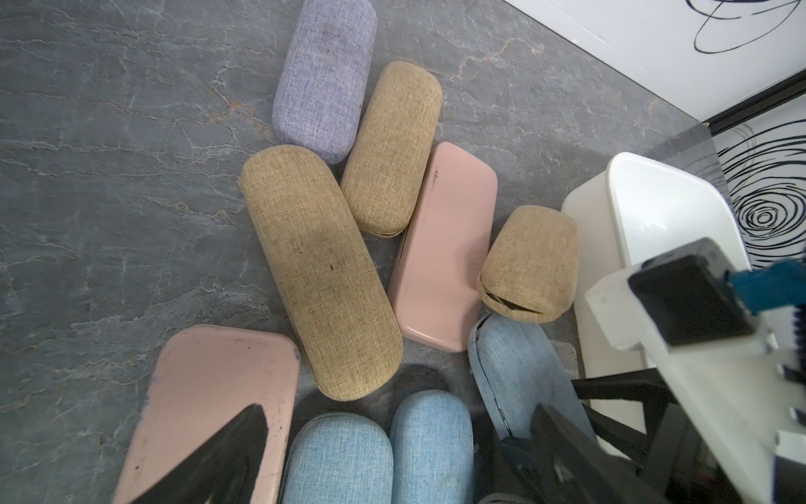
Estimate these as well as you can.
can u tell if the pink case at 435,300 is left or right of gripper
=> right
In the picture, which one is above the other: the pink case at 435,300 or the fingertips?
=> the pink case at 435,300
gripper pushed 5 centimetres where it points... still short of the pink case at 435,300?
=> yes
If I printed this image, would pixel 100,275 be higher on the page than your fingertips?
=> yes
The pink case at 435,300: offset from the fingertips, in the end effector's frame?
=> 2.5 centimetres to the right, 3.3 centimetres down, 10.8 centimetres forward
